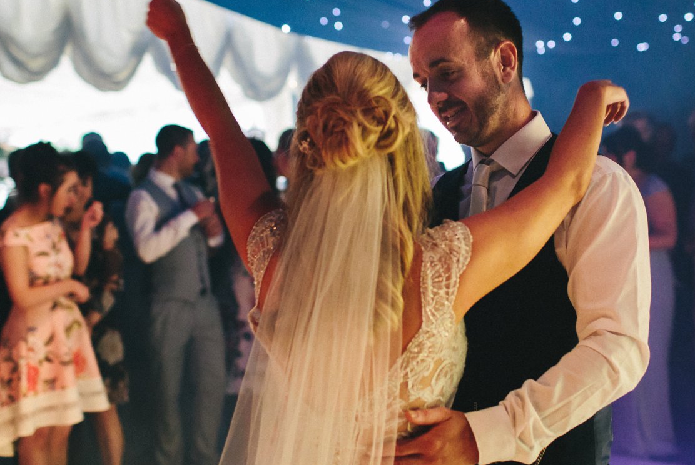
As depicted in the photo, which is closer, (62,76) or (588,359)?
(588,359)

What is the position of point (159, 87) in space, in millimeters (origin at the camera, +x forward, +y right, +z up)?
(4372, -957, 744)

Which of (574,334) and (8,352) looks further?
(8,352)

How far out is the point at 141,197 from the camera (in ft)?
12.7

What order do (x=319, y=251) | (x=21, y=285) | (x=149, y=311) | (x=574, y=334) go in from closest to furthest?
(x=319, y=251) < (x=574, y=334) < (x=21, y=285) < (x=149, y=311)

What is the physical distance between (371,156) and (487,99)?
47 cm

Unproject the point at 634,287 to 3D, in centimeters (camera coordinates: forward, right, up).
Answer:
(146, 49, -9)

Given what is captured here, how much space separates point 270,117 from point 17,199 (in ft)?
5.69

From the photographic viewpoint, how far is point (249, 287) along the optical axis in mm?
4276

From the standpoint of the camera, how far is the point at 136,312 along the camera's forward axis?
4.14 m

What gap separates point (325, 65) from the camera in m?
1.32

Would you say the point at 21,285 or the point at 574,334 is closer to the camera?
the point at 574,334

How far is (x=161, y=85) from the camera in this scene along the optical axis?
4.38m

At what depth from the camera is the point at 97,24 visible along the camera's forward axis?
13.7 ft

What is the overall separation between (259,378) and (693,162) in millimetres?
3939

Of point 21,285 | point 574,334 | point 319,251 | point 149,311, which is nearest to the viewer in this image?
point 319,251

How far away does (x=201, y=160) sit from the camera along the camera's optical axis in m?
4.27

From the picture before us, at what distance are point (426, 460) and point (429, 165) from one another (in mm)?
574

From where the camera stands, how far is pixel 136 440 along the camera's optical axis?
4.29 metres

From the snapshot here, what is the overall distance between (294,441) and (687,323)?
3933 millimetres

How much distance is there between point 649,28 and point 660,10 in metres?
0.16

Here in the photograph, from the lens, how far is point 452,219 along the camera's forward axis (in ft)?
5.33

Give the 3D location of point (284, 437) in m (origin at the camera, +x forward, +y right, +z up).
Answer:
(1.40, -0.10, -0.32)
